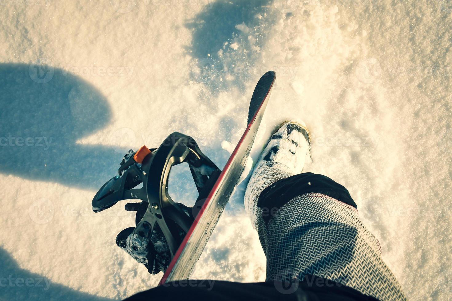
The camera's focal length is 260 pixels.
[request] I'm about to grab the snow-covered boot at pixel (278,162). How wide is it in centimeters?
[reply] Roughly 11.8 cm
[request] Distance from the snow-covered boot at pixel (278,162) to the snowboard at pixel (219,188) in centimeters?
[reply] Roughly 26.6 cm
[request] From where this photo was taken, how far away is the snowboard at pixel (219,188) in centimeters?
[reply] Roughly 51.7 cm
